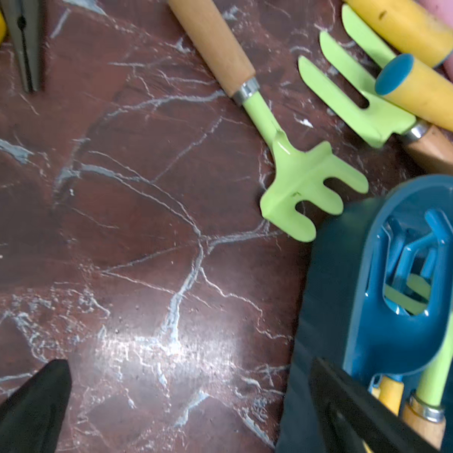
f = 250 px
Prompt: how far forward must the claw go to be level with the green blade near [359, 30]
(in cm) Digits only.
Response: 18.2

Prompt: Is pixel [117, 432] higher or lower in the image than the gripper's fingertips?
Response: lower

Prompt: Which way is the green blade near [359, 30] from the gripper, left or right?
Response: right

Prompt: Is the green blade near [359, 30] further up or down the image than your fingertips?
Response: up

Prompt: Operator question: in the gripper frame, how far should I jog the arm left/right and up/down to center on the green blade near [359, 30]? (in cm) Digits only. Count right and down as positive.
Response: (13.5, -12.6)

